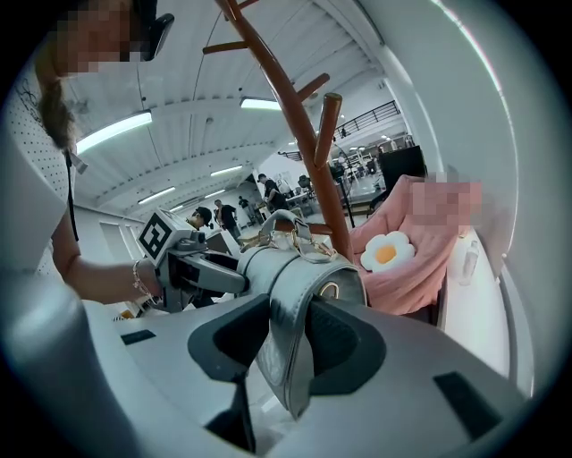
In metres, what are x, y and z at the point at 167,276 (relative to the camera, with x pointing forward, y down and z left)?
(0.145, 0.066, 0.165)

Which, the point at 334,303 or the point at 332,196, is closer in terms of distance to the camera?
the point at 334,303

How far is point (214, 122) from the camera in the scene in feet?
6.28

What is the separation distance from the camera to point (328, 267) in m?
0.10

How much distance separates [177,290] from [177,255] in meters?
0.06

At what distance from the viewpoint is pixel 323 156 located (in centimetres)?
14.0

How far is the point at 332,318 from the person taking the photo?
6.9cm

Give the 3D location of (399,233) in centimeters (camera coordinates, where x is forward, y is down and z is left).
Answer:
(64.4, 2.4, -63.1)

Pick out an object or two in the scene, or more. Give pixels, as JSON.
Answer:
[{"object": "upturned peg", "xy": [328, 144]}]

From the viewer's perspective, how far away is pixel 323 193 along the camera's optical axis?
164mm

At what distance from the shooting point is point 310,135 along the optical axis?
143 mm

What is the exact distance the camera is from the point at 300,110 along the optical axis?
0.457ft

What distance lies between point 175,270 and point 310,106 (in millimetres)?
3382

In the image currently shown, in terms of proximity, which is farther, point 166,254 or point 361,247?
point 361,247

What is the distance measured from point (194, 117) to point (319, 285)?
2.80 m

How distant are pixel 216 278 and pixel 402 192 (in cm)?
97.4

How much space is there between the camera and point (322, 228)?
0.562ft

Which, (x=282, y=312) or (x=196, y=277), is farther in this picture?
(x=196, y=277)
